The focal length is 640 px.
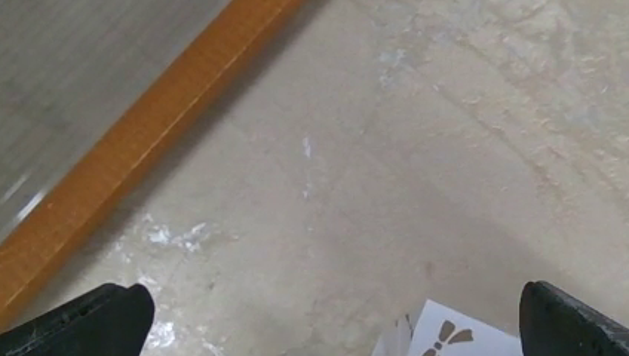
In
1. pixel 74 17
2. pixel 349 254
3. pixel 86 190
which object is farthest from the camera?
pixel 74 17

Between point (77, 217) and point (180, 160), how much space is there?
4.9cm

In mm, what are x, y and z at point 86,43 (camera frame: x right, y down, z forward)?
(-96, -57, 279)

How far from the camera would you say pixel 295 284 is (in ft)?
0.84

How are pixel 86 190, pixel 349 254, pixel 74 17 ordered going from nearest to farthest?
1. pixel 86 190
2. pixel 349 254
3. pixel 74 17

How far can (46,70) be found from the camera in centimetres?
27.6

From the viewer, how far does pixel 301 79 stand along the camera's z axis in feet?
0.91

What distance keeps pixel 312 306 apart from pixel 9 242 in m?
0.11

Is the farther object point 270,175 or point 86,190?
point 270,175

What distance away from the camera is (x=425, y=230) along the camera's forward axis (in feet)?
0.86

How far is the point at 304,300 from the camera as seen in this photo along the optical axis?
0.837 feet

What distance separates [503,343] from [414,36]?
15.6 centimetres

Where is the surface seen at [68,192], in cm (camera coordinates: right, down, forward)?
(-8.9, 0.5, 24.0)

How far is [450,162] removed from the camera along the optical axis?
0.27 meters

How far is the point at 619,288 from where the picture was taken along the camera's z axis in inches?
10.12

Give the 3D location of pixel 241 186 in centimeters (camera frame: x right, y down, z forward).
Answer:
(-3.0, 0.3, 26.6)

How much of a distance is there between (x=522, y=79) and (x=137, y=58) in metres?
0.17

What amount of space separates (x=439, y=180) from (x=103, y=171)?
13.3 centimetres

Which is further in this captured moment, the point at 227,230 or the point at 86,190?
the point at 227,230

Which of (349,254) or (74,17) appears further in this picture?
(74,17)

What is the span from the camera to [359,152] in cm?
27.0

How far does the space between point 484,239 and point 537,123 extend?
5.7cm

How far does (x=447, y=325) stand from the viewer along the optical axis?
172 mm
